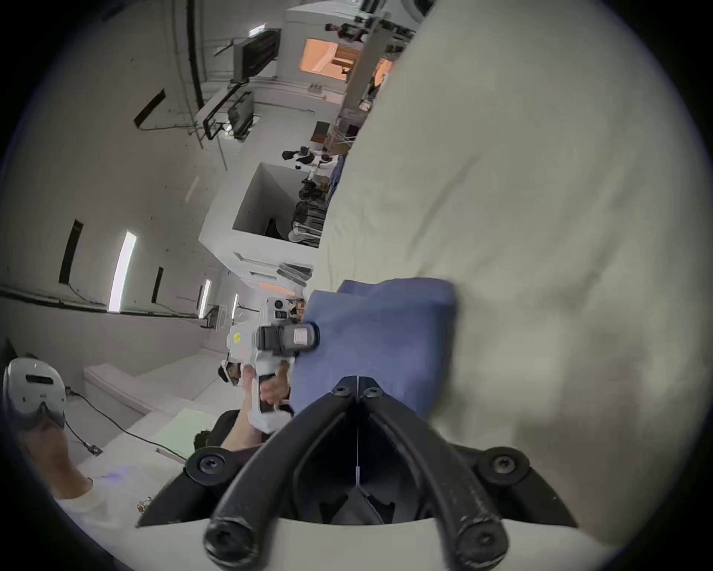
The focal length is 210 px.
Prompt: Let me know whether pixel <279, 117> is farther from the camera than 10 metres. Return a boolean.
Response: False

Prompt: Report the point-to-point distance between pixel <339, 228> and pixel <238, 245>.
Response: 4.21 metres

Prompt: Find out if pixel <238, 245> is farther than 6 metres from the camera
Return a boolean.
Response: False

Prompt: If I'm looking through this camera, how far away is pixel <188, 282>?
Response: 6.52 metres

Prompt: Let me check the distance from pixel <477, 254> to pixel <188, 282>.
Response: 9.17 metres

Prompt: Please report the distance between the lens and pixel <503, 276>.
Response: 0.10 metres

Prompt: Which is at a greater distance from the camera, pixel <339, 228> or pixel <210, 194>?
Response: Pixel <210, 194>

